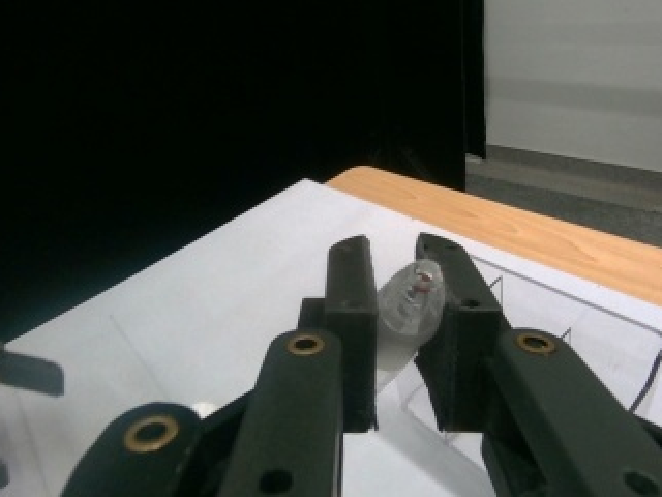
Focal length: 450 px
Which is at less depth: the spot at (x=456, y=114) or the spot at (x=373, y=456)? the spot at (x=373, y=456)
Along the viewing direction, how far away is the spot at (x=367, y=230)? 49.0 centimeters
Report the depth value at the spot at (x=118, y=357). 41.0 centimeters
Could you estimate how far the spot at (x=251, y=164) is from the camera? 104.9 centimeters
I need to know: is the spot at (x=460, y=152) nearer the camera than the spot at (x=181, y=145) is? no
Give an estimate of the distance between the spot at (x=367, y=230) and the spot at (x=456, y=114). 97.8 centimeters
